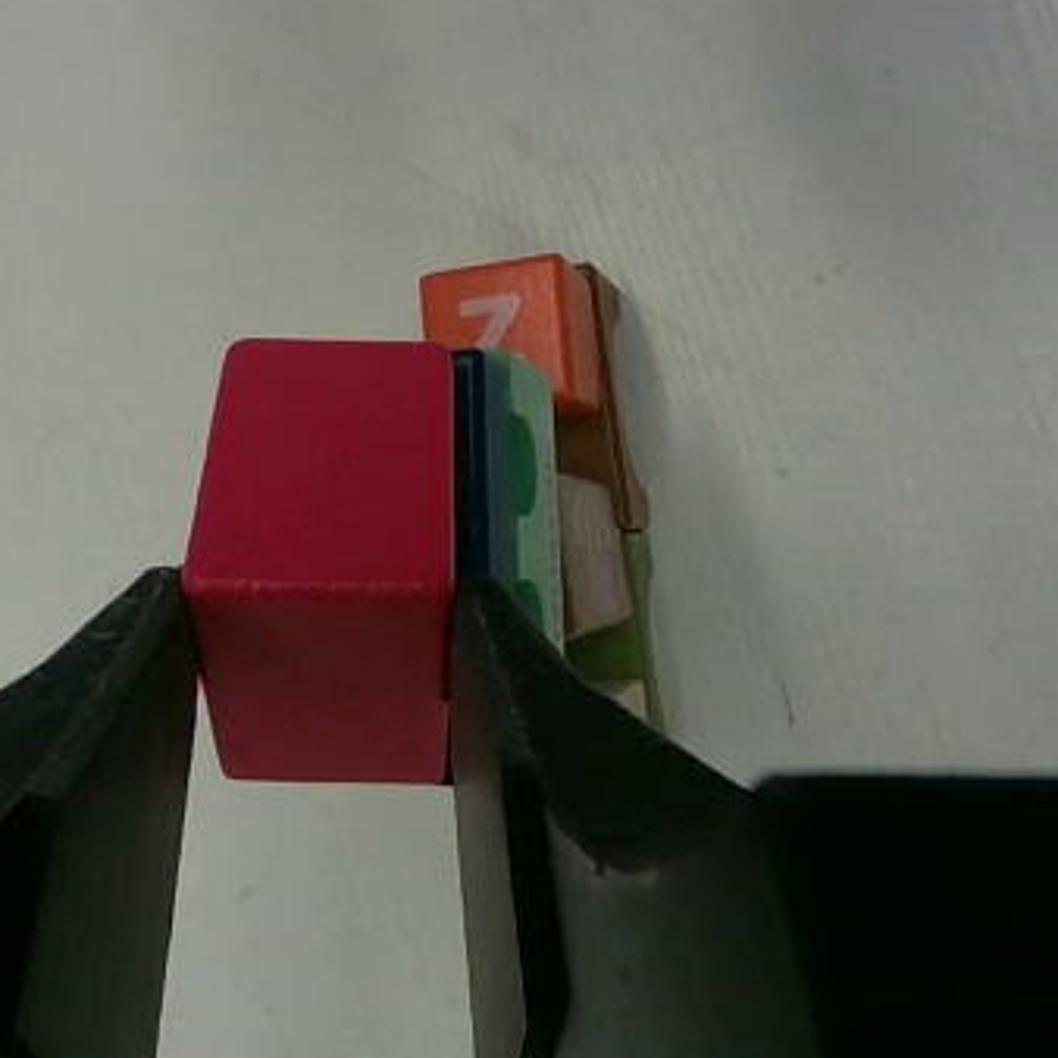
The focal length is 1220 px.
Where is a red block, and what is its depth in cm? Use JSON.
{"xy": [320, 555], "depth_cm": 14.4}
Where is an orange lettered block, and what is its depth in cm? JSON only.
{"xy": [524, 305], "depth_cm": 24.5}
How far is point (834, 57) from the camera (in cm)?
28.6
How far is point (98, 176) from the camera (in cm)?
35.5
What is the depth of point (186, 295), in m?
0.34
